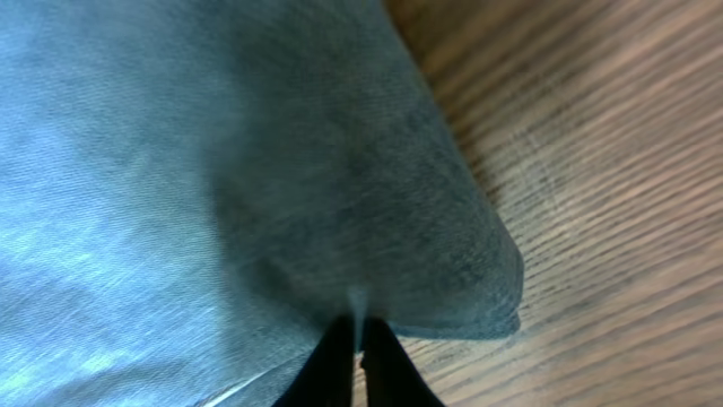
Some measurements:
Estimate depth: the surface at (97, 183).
The camera is 86 mm from the surface at (97, 183).
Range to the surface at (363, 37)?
The camera is 74 mm from the surface at (363, 37).
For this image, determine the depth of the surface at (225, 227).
The depth is 92 mm.
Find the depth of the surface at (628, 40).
The camera is 75 mm from the surface at (628, 40).
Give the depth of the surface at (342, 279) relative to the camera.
I'd estimate 98 mm.
